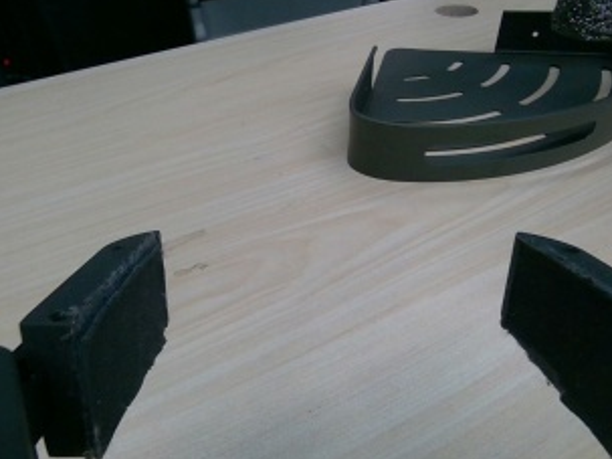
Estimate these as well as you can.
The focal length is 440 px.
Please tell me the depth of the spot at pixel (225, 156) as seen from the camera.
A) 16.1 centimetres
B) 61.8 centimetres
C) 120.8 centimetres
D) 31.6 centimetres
D)
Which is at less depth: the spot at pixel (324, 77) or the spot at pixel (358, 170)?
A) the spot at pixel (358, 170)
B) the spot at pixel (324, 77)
A)
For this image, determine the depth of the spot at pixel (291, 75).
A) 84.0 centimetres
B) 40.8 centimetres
B)
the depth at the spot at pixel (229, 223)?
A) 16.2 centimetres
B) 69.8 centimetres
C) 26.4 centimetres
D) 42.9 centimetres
C)
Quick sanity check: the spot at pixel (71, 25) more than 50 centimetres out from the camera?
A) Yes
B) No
A)
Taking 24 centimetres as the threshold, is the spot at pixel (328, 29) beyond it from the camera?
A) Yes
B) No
A)
